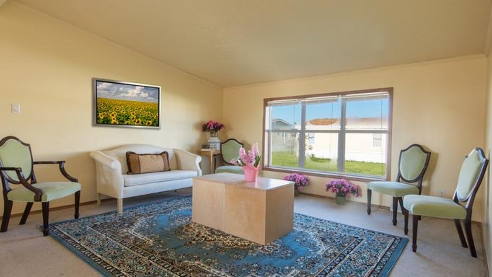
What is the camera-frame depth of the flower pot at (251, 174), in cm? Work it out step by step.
Edge pixels: (242, 168), (259, 168)
Actual size parallel to the image plane ≈ 19.6 cm
Size in the image = 259 − 242 = 17 px
Focal length ≈ 280 px
Distance from the camera = focal length × actual size / size in the image = 280 × 19.6 / 17 = 322.8 cm
